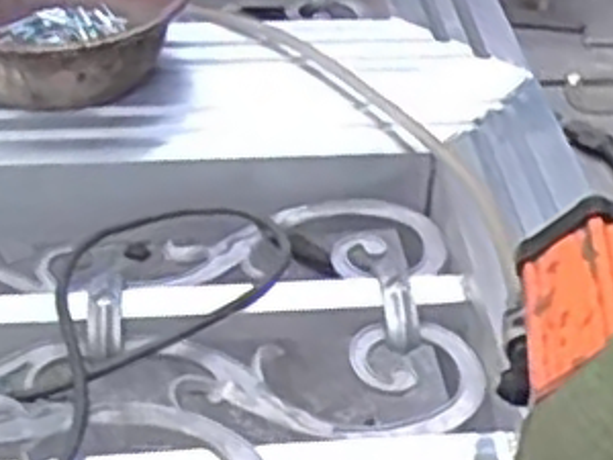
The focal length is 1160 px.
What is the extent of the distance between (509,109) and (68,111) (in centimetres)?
32.6

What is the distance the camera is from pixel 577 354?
465 mm

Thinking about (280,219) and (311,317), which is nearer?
(311,317)

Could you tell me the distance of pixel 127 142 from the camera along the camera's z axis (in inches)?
32.42

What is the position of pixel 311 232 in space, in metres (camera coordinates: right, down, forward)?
(0.004, 0.002, 0.808)

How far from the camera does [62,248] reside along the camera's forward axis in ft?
2.60

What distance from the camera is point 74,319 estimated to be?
0.71 m

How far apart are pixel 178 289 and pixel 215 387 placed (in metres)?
0.08

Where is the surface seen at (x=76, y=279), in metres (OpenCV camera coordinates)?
(-0.149, 0.032, 0.754)

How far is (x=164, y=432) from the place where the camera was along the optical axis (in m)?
0.63

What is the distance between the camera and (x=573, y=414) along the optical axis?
1.292 ft

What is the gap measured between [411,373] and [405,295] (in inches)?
2.16

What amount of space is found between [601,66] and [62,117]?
1.45 m

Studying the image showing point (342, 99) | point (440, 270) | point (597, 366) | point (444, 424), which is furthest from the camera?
point (342, 99)

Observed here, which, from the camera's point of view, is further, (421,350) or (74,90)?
(74,90)

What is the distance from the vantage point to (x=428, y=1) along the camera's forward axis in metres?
0.97

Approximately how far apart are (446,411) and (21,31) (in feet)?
1.56

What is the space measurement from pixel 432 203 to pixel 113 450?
1.045ft

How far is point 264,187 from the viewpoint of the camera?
81.1 cm

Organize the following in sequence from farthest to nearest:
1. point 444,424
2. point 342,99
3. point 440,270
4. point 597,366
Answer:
point 342,99
point 440,270
point 444,424
point 597,366

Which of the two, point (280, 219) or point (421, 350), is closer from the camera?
point (421, 350)

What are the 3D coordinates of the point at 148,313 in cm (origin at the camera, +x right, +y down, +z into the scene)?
(-9.6, 5.1, 70.8)

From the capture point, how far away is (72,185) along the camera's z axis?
79.3 centimetres
